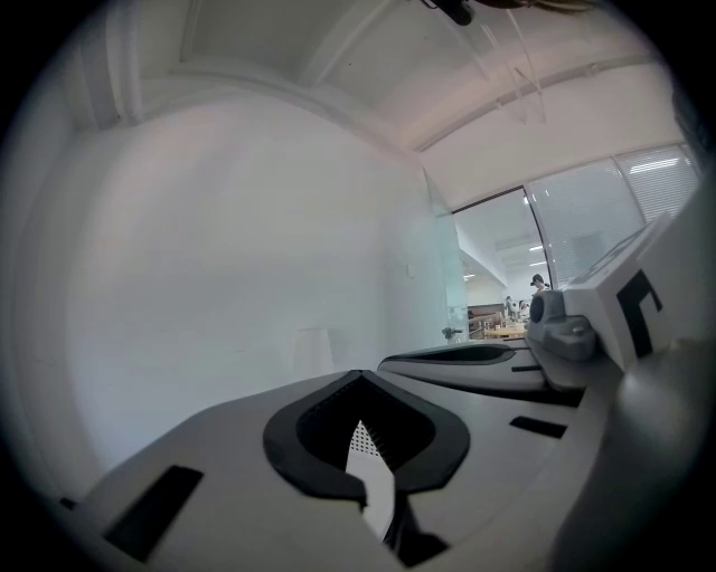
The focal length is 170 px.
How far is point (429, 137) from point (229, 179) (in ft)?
8.311

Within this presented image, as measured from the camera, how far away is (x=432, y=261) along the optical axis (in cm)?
144.4

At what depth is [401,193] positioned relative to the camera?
1.323 metres

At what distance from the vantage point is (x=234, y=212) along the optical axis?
573mm

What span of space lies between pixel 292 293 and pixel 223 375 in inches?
16.57

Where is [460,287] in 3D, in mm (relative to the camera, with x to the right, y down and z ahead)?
(973, 13, 1459)

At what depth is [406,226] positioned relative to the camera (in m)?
1.276

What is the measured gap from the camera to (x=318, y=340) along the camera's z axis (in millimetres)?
582

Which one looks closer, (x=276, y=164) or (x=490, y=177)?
(x=276, y=164)

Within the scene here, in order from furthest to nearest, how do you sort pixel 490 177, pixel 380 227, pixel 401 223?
pixel 490 177 > pixel 401 223 > pixel 380 227

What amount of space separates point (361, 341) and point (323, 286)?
0.348 metres

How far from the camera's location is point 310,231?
30.49 inches

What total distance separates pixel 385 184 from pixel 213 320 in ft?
4.535

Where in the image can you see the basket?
(363, 449)

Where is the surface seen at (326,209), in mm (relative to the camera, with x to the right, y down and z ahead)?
(-168, -411, 845)

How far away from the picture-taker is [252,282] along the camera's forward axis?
0.594 meters

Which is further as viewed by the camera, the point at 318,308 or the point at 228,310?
the point at 318,308

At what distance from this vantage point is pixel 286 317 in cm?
65.5
